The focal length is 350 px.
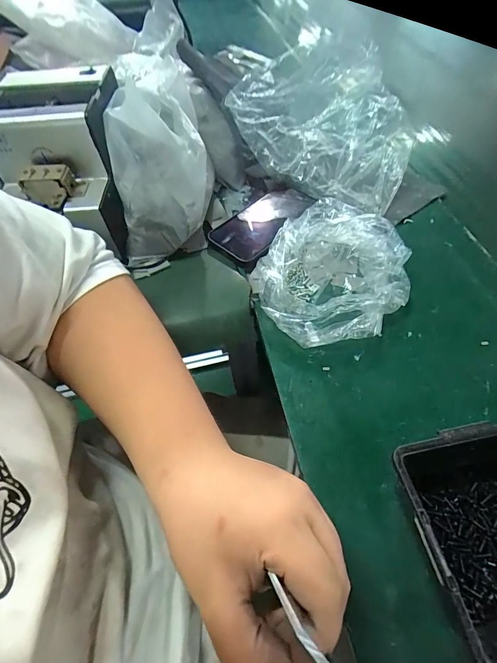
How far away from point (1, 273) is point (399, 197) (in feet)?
1.55

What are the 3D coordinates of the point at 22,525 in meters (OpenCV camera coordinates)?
(-0.124, 0.107, 0.193)

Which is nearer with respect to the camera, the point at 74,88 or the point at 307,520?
the point at 307,520

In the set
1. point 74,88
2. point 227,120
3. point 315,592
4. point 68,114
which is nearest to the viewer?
point 315,592

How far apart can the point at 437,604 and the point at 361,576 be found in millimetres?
48

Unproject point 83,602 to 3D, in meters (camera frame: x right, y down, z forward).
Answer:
(-0.100, 0.164, 0.213)

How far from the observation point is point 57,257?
267mm

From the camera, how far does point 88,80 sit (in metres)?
0.40

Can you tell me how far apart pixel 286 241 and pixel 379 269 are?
106 mm

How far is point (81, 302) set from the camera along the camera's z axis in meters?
0.28

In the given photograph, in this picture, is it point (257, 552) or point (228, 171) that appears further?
point (228, 171)

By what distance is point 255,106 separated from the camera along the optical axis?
0.47 metres

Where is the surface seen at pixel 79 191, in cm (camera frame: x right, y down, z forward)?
(-18.6, -15.5, 38.8)

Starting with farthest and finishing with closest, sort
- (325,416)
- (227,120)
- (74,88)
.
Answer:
(227,120) → (74,88) → (325,416)

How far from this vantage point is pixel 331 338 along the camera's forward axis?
0.35m

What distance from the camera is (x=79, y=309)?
0.28 meters

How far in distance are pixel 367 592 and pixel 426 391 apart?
169 mm

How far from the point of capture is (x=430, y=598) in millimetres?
234

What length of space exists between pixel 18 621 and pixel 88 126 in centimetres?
40.3

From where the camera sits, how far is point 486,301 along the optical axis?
376 mm

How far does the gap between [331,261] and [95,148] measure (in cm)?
28.0

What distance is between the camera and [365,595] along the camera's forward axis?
0.24 m
